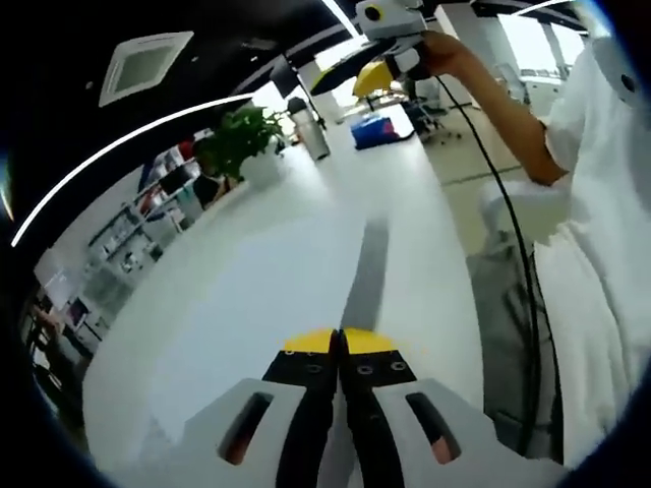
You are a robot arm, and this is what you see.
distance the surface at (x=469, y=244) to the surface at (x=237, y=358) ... 135.2 centimeters
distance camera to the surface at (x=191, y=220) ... 248.5 centimeters
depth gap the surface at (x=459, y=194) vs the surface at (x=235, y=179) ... 87.3 centimeters
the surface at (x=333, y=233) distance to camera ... 26.6 centimeters
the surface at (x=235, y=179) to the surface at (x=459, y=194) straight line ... 166.5 centimeters
